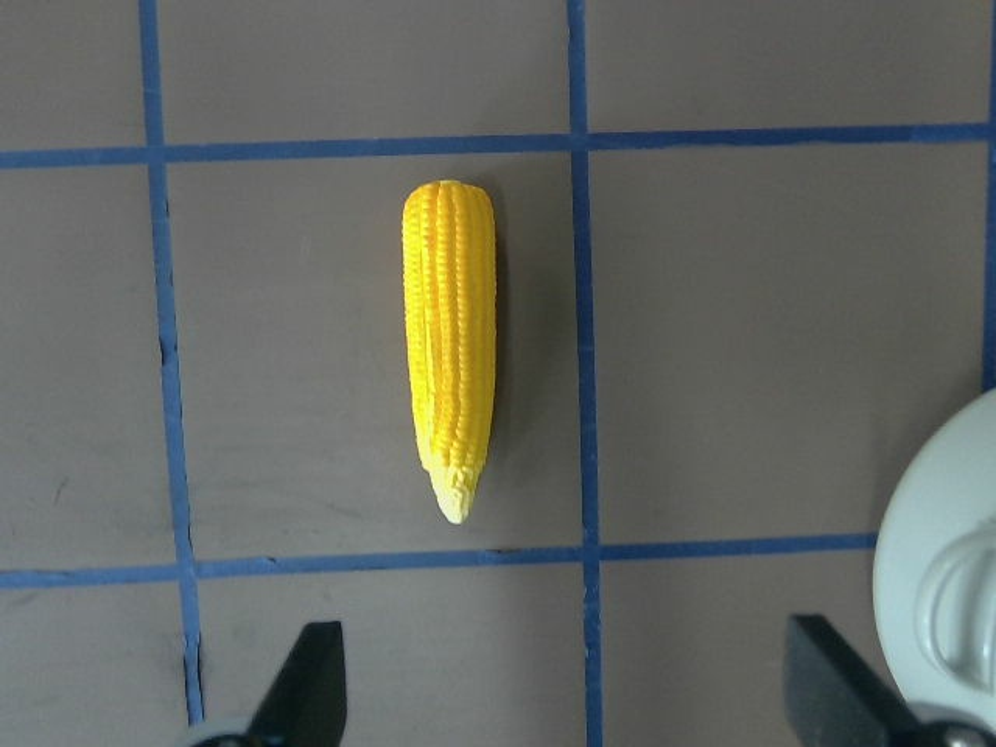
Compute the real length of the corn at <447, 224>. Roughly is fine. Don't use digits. Nineteen centimetres.
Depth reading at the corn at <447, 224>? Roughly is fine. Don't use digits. Thirty-seven centimetres.
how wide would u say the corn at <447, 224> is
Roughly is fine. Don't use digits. Five centimetres.
